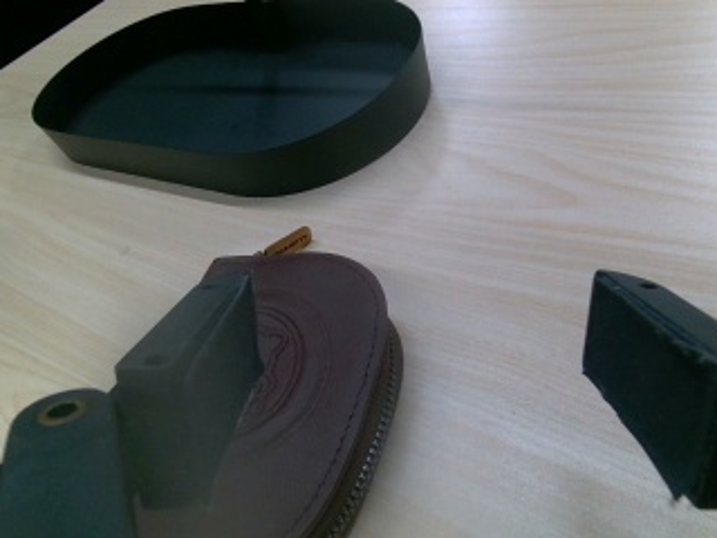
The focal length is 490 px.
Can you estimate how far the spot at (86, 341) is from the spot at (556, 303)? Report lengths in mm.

approximately 202 mm

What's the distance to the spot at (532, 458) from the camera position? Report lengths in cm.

approximately 14.0 cm

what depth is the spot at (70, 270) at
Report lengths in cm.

approximately 26.3 cm

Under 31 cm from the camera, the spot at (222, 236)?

yes

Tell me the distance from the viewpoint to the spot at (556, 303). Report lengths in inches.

approximately 6.6 in

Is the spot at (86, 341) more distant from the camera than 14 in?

no

